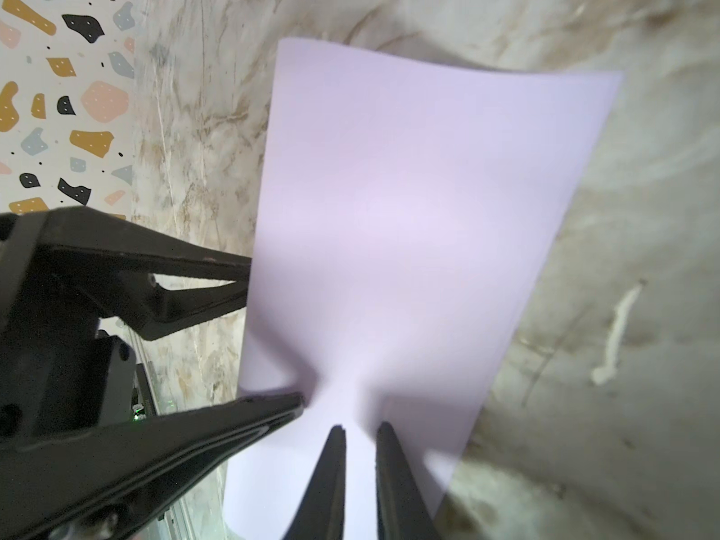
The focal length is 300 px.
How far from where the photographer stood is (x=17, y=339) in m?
0.086

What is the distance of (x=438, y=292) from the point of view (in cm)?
7.9

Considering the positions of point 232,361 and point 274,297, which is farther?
point 232,361

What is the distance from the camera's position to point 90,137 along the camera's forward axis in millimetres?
492

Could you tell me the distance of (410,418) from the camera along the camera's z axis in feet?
0.286

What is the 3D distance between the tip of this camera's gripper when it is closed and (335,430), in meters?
0.011

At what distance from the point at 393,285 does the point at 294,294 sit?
0.045m

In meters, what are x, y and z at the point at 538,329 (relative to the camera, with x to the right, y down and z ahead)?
(0.038, 0.012, 0.064)

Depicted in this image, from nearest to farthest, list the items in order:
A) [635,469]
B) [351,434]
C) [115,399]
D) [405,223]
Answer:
[635,469] → [405,223] → [351,434] → [115,399]

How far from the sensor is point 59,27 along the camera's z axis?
0.432m

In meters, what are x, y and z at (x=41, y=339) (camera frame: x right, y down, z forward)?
(-0.098, 0.020, 0.094)

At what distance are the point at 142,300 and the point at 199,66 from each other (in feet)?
0.597

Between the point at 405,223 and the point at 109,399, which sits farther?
the point at 109,399

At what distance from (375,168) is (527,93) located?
0.040 meters

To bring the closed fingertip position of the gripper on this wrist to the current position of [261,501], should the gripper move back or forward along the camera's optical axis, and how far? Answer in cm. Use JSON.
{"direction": "forward", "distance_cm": 5.1}

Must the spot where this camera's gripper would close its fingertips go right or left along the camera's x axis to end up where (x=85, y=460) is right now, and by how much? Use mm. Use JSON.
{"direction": "left", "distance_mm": 66}

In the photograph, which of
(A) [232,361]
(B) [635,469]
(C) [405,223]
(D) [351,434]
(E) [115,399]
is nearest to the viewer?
(B) [635,469]

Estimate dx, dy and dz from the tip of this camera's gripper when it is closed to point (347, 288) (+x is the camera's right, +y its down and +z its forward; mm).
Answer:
(-4, -44, 5)

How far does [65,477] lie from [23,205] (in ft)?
2.060

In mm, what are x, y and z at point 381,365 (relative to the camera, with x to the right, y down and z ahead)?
(7, 27, 93)

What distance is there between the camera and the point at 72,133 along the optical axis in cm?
47.9

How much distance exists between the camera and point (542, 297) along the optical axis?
0.064 m

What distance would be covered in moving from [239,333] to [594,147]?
181 mm

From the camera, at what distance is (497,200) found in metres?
0.068

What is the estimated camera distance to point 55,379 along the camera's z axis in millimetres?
102

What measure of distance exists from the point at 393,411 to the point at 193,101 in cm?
25.9

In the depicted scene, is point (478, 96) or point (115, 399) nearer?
point (478, 96)
